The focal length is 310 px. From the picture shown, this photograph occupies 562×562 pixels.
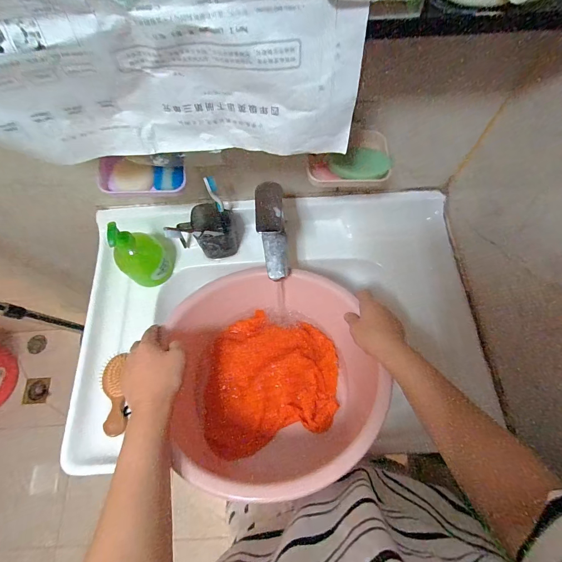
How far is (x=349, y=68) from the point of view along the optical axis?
0.27 metres

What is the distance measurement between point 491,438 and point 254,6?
44.5 centimetres

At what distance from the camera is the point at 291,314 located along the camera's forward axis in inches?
23.29

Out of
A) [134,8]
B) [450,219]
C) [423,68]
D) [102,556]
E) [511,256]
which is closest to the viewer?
[134,8]

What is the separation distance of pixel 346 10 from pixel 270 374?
48.1 cm

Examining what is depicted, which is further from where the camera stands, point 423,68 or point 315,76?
point 423,68

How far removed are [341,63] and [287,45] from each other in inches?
1.92

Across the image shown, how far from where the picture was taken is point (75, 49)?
9.97 inches

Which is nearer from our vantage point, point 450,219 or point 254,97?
point 254,97

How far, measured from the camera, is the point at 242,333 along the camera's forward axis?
1.876 ft

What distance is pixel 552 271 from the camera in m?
0.40

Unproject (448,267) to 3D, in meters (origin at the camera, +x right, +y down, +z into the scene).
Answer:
(0.316, -0.025, 0.594)

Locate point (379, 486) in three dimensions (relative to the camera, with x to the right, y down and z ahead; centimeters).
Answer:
(12.9, 26.7, 41.1)

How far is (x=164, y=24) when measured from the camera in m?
0.24

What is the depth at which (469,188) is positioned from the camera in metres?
0.55

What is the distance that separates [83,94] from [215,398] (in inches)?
17.19

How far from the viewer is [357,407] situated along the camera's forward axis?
0.51 meters

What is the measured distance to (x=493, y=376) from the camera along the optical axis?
0.51 meters

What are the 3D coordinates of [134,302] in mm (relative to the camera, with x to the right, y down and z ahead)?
(-281, 42, 603)

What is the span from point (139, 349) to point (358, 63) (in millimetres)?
397

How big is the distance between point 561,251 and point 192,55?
46.3 cm

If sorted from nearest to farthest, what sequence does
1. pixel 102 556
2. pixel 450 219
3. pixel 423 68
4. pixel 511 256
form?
pixel 102 556, pixel 423 68, pixel 511 256, pixel 450 219

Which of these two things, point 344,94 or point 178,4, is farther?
point 344,94
